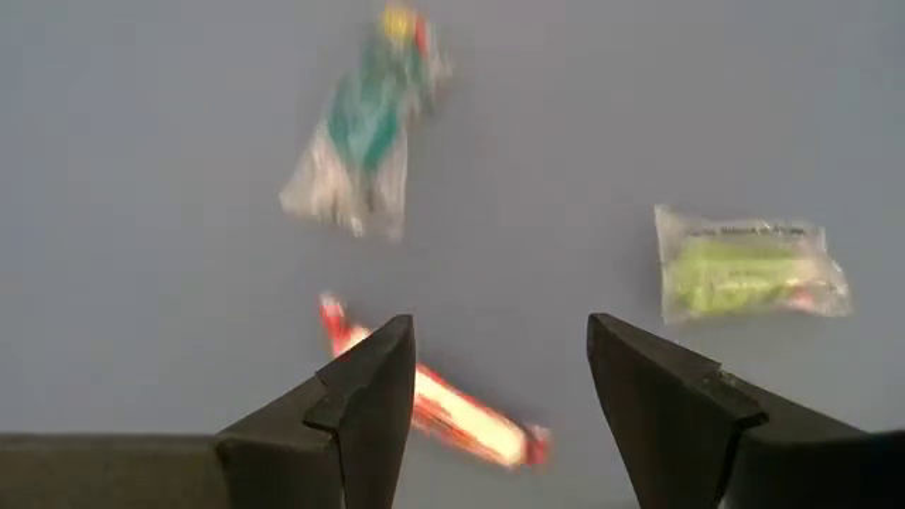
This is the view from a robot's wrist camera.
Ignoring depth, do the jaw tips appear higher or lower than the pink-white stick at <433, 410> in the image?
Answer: Higher
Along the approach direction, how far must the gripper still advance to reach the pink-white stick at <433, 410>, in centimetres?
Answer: 1.7 centimetres
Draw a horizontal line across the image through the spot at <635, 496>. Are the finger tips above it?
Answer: Yes
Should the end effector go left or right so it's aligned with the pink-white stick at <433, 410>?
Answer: Left
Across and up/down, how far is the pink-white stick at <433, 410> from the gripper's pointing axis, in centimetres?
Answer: Left: 1.7 centimetres, down: 3.4 centimetres
